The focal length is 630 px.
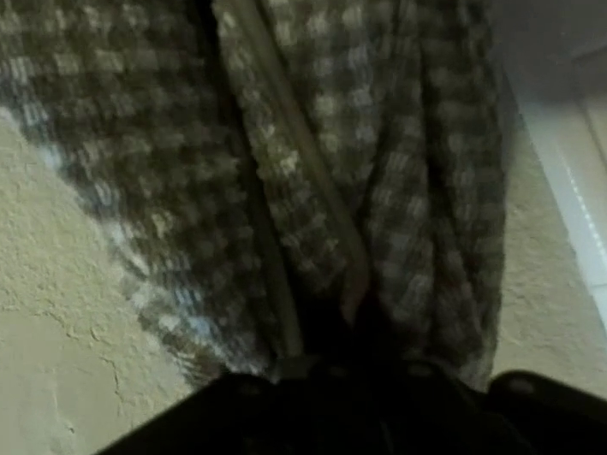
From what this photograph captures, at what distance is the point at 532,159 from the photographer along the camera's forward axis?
0.284 metres

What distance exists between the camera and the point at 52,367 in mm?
264

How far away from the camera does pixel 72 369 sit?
0.264 m

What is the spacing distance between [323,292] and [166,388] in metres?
0.142

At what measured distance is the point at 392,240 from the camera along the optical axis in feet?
0.491

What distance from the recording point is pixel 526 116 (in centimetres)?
28.2

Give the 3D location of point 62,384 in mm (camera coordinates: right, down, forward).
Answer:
(-106, 69, 263)

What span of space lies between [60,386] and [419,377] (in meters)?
0.193

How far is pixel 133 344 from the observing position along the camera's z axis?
0.267 meters

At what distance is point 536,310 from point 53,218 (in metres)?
0.213

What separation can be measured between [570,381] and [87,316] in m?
0.207

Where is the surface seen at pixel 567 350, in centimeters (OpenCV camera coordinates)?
(10.9, 5.2, 27.5)

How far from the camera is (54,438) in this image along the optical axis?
0.261m

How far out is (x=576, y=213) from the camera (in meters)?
0.275

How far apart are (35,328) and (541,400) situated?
0.717 feet

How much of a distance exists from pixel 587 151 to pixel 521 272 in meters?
0.055

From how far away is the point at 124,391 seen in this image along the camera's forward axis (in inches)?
10.40

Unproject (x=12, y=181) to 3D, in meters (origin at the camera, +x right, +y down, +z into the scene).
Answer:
(-0.132, -0.021, 0.273)
